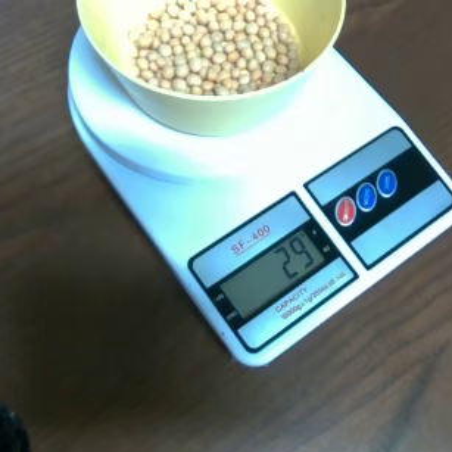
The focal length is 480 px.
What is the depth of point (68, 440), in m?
0.222
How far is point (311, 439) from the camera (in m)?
0.227
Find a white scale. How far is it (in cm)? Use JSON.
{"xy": [284, 211], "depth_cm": 24.4}
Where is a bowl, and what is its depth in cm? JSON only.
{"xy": [196, 115], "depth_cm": 20.9}
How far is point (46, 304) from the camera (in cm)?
24.3
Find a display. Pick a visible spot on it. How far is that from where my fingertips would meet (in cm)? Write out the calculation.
Where the fingertips would meet: at (245, 434), depth: about 9.5 cm
Display: at (292, 259), depth: about 23.9 cm
Ahead = object depth - fingertip depth = 23.9 - 9.5 = 14.4 cm
Right of the fingertips: about 2.2 cm
Down from the fingertips: about -3.6 cm
Straight-line distance = sqrt(ahead^2 + right^2 + down^2) = sqrt(14.4^2 + 2.2^2 + (-3.6)^2) = 15.0 cm
